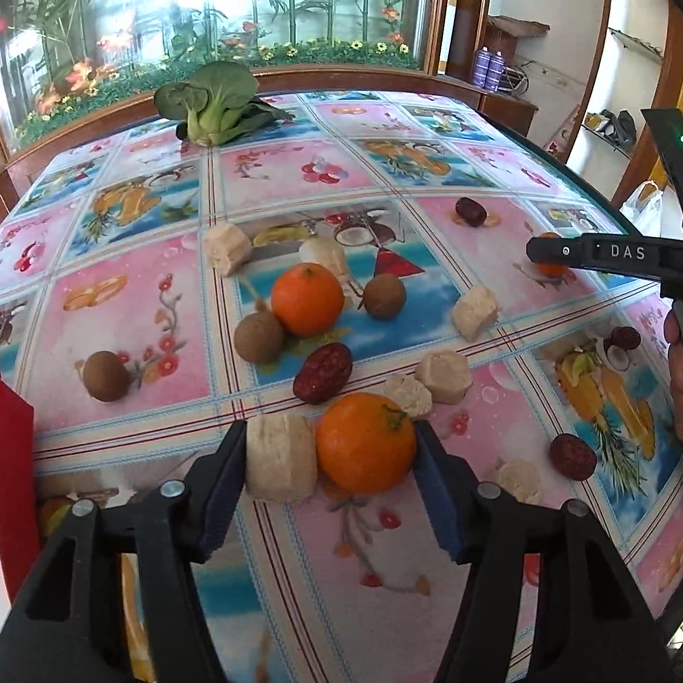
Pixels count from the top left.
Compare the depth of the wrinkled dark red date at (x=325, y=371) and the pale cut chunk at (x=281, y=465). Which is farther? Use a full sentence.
For the wrinkled dark red date at (x=325, y=371) versus the pale cut chunk at (x=281, y=465), the deeper object is the wrinkled dark red date.
